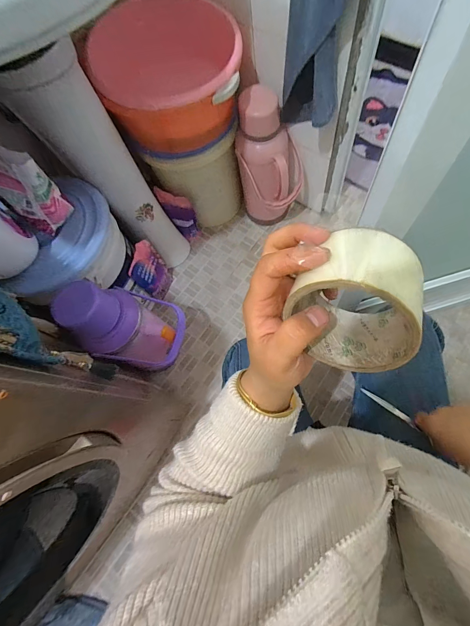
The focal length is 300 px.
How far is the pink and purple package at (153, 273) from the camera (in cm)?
90.9
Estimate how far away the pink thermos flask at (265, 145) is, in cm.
87.6
